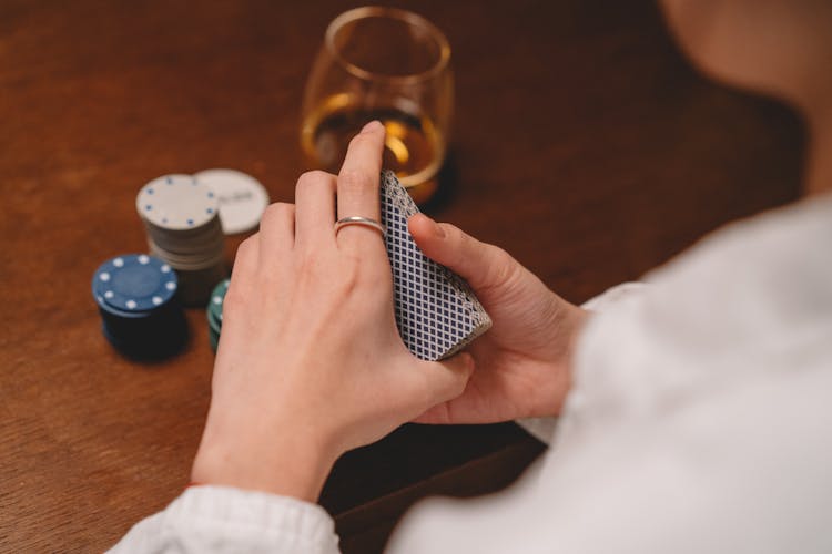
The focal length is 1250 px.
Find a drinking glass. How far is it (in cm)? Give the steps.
Location: (381, 91)
Opposite edges: (365, 9), (414, 199)
Apparent span = √((414 - 365)² + (199 - 9)²) = 196 px
Real span ≈ 10.5 cm
Depth = focal length × real span / apparent span = 1250 × 10.5 / 196 = 67.0 cm
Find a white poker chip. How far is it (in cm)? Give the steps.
Location: (176, 203)
Opposite edges: (135, 199), (219, 205)
Apparent span = √((219 - 135)² + (205 - 199)²) = 84 px
Real span ≈ 3.9 cm
Depth = focal length × real span / apparent span = 1250 × 3.9 / 84 = 58.0 cm
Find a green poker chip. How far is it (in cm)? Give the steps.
Location: (216, 311)
Opposite edges: (212, 348), (221, 280)
Apparent span = √((221 - 212)² + (348 - 280)²) = 69 px
Real span ≈ 3.1 cm
Depth = focal length × real span / apparent span = 1250 × 3.1 / 69 = 56.2 cm
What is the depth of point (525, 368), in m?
0.595
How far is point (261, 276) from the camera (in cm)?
53.3
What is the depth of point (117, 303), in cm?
56.2
